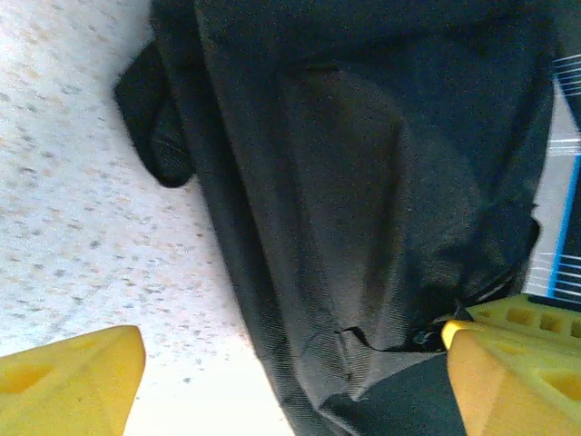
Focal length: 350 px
Say the depth of pixel (73, 189).
Answer:
Maybe 6.3 inches.
How far is pixel (290, 266) from where the picture was taken?
Answer:
Pixel (290, 266) sits about 7.0 inches away.
In this picture, how far from the camera is pixel (234, 385)?
Answer:
Depth: 9.0 inches.
is the camera less than 4.6 inches away from pixel (99, 209)
(Y/N)
Answer:
N.
For this image, determine the depth of pixel (516, 360).
Answer:
Close to 2.8 inches.
